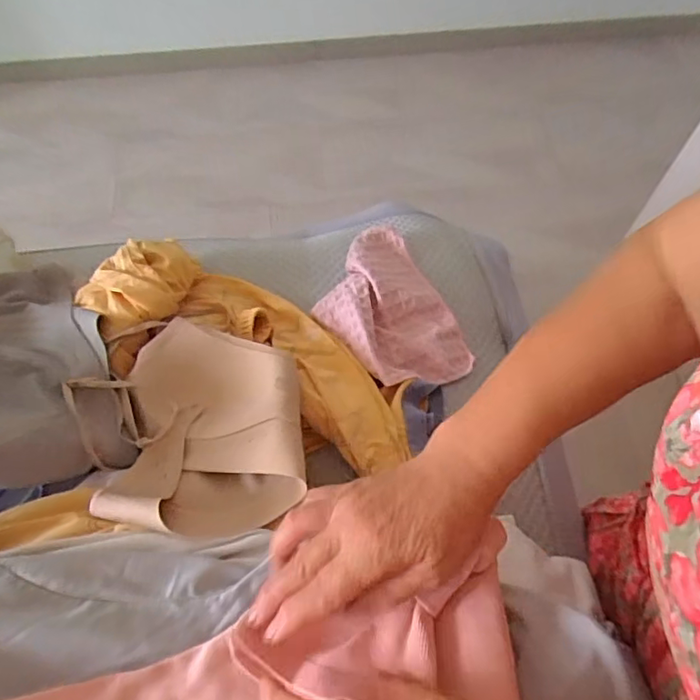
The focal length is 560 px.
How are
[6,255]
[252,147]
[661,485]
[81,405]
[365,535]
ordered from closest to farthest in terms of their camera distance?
1. [661,485]
2. [365,535]
3. [81,405]
4. [6,255]
5. [252,147]

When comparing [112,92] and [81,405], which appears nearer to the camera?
[81,405]

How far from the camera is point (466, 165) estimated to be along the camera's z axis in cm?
152.3

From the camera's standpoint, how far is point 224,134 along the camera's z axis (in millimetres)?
1508

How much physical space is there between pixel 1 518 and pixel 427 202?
1267 mm

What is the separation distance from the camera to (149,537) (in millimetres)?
399

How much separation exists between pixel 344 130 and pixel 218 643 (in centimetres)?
142.3

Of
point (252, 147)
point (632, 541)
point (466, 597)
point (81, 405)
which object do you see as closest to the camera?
point (466, 597)

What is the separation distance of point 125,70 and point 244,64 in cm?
36.1

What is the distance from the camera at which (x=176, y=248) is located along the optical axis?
0.603m

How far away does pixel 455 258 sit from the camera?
655 millimetres

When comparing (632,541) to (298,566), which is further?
(632,541)

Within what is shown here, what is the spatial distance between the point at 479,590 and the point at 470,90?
5.241ft

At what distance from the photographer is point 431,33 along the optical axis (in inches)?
69.07

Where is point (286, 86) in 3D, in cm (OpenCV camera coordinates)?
(-18.0, -74.8, 158.0)

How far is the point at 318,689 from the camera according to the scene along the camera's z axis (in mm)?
320

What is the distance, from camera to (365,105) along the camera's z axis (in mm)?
1582

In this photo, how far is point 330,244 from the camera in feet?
2.230

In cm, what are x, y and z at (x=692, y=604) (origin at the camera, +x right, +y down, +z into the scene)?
(13.2, 9.8, 21.4)

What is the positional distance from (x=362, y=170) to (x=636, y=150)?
753mm

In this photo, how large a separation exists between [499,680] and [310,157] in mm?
1364

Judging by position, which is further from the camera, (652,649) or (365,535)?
(652,649)

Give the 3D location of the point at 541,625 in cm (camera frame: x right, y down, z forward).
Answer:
(12.0, 17.2, 34.7)
